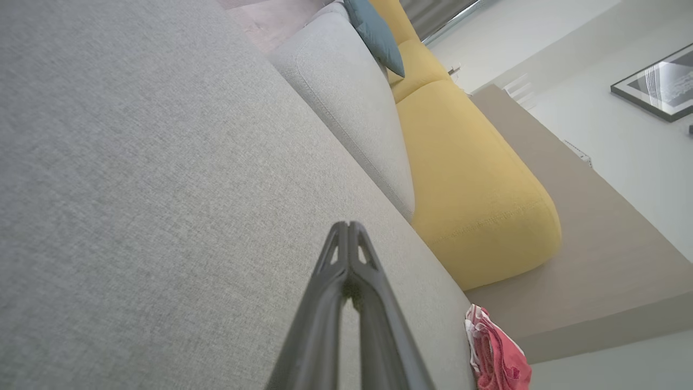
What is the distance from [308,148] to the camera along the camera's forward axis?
31.9cm

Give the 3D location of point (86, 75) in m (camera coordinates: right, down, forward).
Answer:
(-0.153, -0.077, 0.148)

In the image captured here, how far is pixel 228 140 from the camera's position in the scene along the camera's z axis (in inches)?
8.48

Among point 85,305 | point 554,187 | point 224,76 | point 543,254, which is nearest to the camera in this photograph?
point 85,305

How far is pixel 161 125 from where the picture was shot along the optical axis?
0.17 m

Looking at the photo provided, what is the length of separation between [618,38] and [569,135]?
2.515 ft

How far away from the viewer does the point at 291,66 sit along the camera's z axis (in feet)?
1.82

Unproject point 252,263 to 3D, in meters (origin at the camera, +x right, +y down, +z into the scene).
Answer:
(-0.065, 0.040, 0.184)

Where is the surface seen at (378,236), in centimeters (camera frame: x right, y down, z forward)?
(4.3, 4.0, 35.9)

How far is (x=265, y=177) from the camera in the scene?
23.2 centimetres

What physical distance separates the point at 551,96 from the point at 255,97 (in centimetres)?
209.8

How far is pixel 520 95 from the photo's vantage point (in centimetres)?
171.2

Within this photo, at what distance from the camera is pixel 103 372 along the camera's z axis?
0.11 meters

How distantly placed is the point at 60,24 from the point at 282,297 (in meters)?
0.22

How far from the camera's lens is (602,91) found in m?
1.45

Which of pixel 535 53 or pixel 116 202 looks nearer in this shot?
pixel 116 202

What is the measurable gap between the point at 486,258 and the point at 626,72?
163.6 cm

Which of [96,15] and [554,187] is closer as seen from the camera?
[96,15]

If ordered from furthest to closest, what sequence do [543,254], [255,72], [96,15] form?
[543,254] → [255,72] → [96,15]

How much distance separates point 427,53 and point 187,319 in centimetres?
229.2

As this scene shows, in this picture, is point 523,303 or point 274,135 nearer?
point 274,135

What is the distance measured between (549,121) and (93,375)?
2067mm

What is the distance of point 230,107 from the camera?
0.776 feet
